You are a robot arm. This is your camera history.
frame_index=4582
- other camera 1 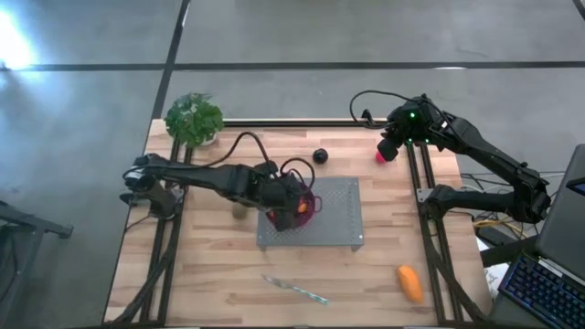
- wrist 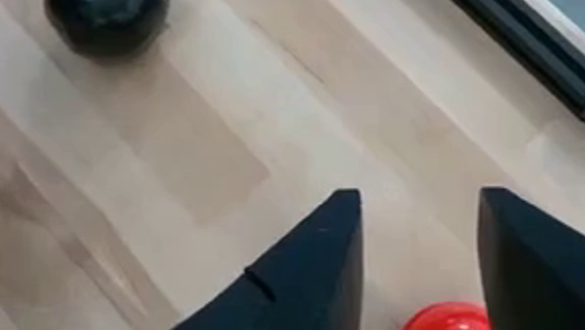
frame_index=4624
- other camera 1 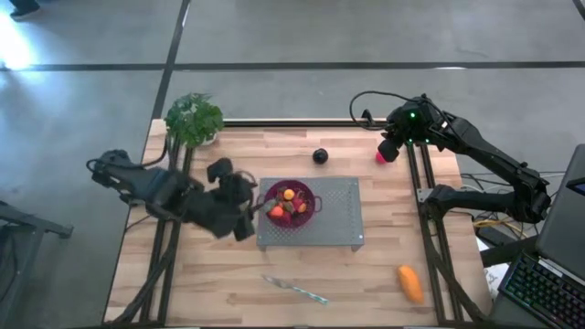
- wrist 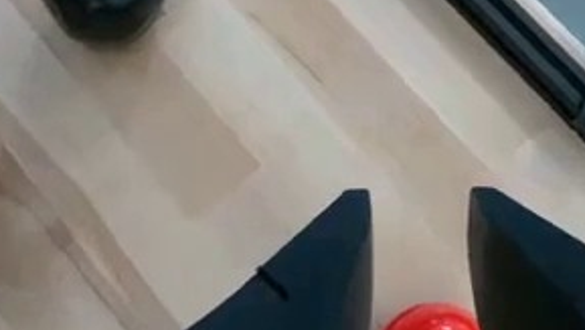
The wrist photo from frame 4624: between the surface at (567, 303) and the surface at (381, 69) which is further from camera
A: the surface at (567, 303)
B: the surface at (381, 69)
B
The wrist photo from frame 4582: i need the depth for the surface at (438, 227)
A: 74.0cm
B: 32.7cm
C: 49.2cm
B
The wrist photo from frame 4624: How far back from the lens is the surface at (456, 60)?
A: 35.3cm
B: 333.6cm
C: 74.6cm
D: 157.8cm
A
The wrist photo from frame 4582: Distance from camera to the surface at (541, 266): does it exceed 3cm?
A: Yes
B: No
A
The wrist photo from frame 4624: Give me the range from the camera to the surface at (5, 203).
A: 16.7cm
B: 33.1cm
B
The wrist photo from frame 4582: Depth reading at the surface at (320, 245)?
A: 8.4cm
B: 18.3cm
A
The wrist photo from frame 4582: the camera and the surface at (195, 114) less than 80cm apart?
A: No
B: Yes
B
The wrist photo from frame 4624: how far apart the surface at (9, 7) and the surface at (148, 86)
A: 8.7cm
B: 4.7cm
A
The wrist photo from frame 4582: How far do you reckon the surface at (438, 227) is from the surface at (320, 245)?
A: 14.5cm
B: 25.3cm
B
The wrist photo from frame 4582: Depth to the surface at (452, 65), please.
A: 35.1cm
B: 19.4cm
A
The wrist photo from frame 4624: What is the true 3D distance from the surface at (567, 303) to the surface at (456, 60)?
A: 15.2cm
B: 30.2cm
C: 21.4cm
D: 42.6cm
B
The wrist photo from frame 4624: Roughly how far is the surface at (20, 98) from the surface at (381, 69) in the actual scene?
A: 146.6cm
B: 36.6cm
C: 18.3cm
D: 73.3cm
C
